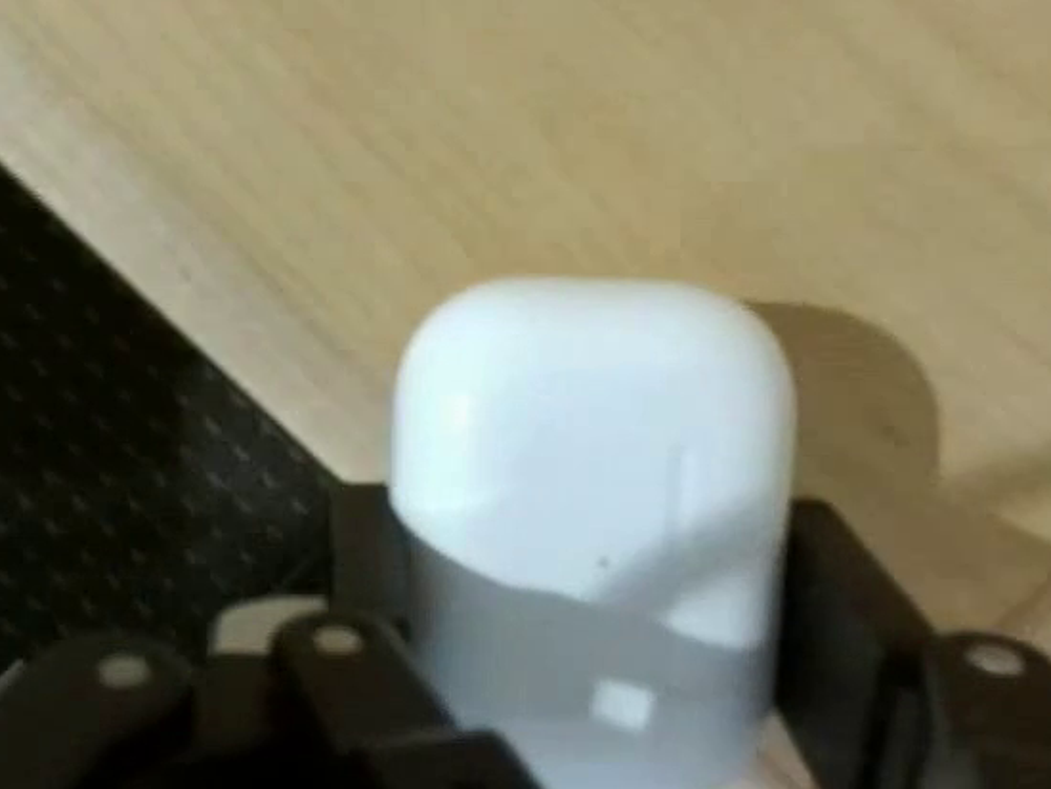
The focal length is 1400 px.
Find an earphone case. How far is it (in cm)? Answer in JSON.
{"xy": [591, 432], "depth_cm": 14.9}
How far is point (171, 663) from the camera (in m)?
0.119
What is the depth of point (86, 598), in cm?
100.9
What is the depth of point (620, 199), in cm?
18.6
